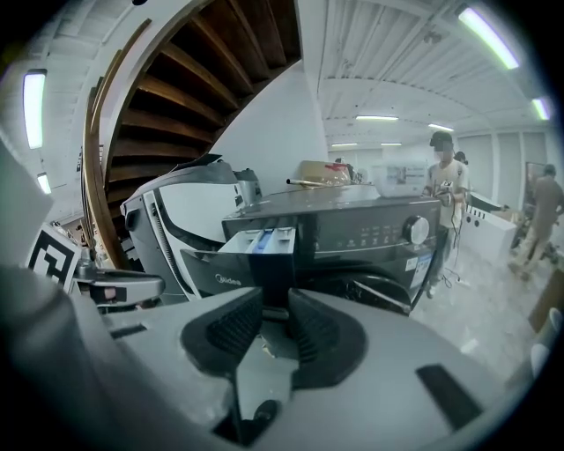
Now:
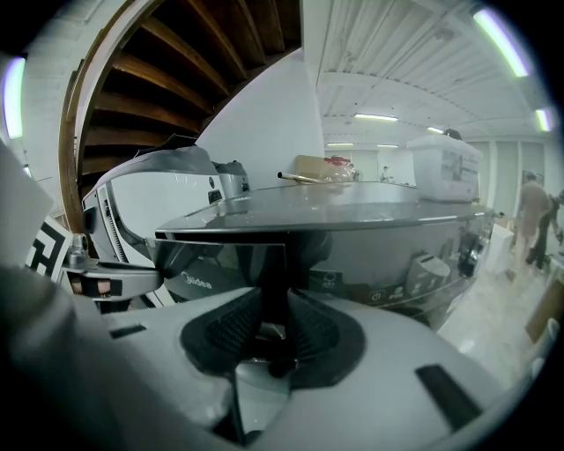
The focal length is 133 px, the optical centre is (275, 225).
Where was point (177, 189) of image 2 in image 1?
[214, 196]
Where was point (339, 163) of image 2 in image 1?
[337, 169]
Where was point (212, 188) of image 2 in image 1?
[237, 193]
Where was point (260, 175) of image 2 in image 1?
[270, 181]
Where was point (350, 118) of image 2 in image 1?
[352, 120]
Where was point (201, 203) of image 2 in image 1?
[230, 205]
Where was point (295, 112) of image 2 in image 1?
[299, 121]
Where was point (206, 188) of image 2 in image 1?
[233, 194]
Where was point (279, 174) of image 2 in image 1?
[288, 181]
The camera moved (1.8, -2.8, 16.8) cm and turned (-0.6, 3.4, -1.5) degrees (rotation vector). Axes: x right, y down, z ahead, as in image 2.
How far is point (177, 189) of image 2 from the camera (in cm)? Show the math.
Same point in image 1: (214, 196)
Lens distortion: too large to triangulate
Depth ≈ 36.1 cm
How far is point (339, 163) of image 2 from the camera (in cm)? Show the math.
Same point in image 1: (337, 169)
Lens distortion: too large to triangulate
Depth ≈ 77.6 cm
